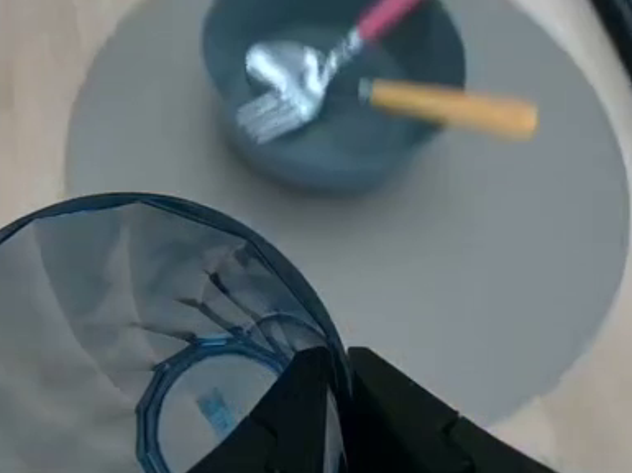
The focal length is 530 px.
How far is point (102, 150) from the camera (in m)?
0.34
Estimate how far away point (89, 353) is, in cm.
13.5
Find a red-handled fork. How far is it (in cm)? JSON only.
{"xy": [317, 63], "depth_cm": 36.8}
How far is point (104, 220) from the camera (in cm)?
13.1
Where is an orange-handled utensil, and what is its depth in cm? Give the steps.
Pixel: (447, 107)
Edges: (369, 92), (537, 123)
Size in pixels = sqrt((537 - 369)^2 + (123 - 92)^2) = 171 px
Real size: about 10.0 cm
Depth = focal length * real size / size in pixels = 530 * 10.0 / 171 = 31.0 cm
